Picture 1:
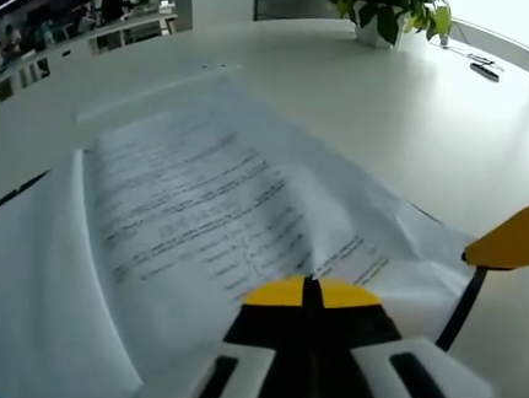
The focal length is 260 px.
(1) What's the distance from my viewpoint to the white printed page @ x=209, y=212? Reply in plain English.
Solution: The camera is separated from the white printed page @ x=209, y=212 by 16.2 cm.
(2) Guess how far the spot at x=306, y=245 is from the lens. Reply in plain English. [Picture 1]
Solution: In camera coordinates, the spot at x=306, y=245 has a depth of 14.2 cm.
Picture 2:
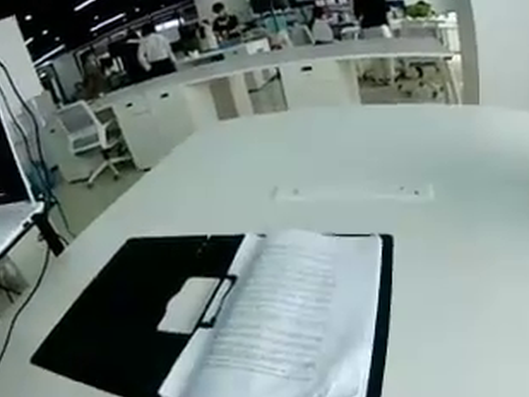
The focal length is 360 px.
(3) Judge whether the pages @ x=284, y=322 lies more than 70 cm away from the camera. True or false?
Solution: false
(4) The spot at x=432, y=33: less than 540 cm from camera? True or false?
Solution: true
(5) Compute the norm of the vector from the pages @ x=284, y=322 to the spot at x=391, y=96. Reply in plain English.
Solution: The direct distance between the pages @ x=284, y=322 and the spot at x=391, y=96 works out to 397.8 cm.
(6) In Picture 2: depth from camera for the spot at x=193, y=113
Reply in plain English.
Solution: The spot at x=193, y=113 has a depth from the camera of 281.9 cm.
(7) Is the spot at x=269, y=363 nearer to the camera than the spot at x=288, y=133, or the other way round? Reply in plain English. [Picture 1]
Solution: Of the two, the spot at x=288, y=133 and the spot at x=269, y=363, the one nearest the camera is the spot at x=269, y=363.
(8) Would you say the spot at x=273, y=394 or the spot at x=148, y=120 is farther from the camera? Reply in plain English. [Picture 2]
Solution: When the spot at x=273, y=394 and the spot at x=148, y=120 are compared by camera distance, the farther is the spot at x=148, y=120.
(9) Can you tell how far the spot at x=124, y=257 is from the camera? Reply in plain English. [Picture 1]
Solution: The depth of the spot at x=124, y=257 is 13.7 cm.
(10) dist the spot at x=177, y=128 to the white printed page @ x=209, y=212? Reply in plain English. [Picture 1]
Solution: Between the spot at x=177, y=128 and the white printed page @ x=209, y=212, the distance is 11.9 cm.
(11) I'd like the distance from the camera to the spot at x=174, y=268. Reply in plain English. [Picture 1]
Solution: Relative to the camera, the spot at x=174, y=268 sits at a depth of 13.3 cm.
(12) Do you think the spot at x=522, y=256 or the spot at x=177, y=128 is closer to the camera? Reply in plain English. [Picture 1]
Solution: Of the two, the spot at x=522, y=256 and the spot at x=177, y=128, the one nearest the camera is the spot at x=522, y=256.
